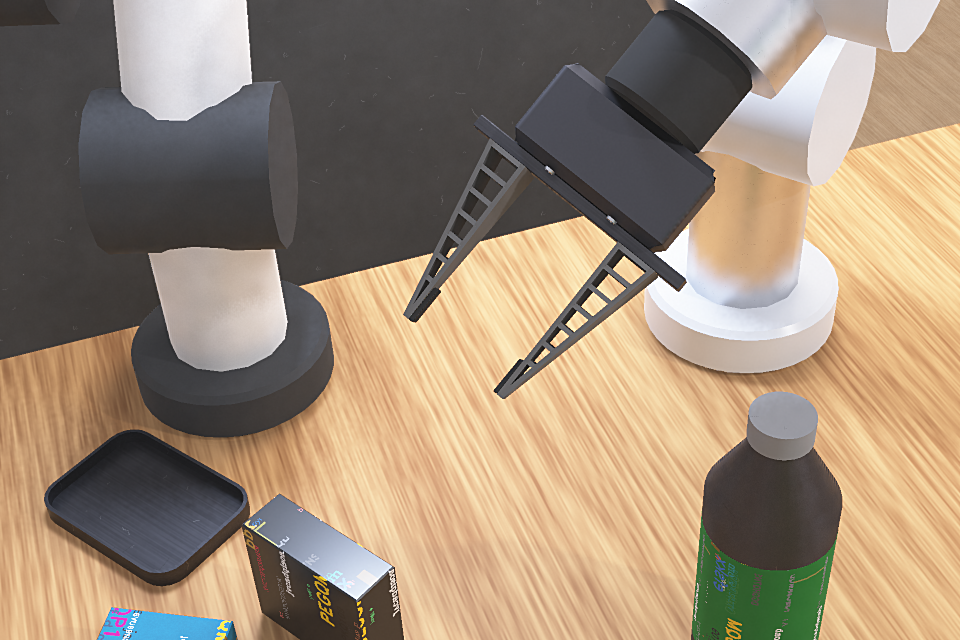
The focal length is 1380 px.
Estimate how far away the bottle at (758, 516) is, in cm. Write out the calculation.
Actual size ≈ 6.0 cm
Endpoints: (702, 512), (838, 524)
Size in pixels = sqrt((838 - 702)^2 + (524 - 512)^2) = 137 px
Distance = focal length * actual size / size in pixels = 1380 * 6.0 / 137 = 60.4 cm
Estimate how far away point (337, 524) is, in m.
0.792
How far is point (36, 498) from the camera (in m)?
0.818
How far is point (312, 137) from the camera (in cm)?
131.3
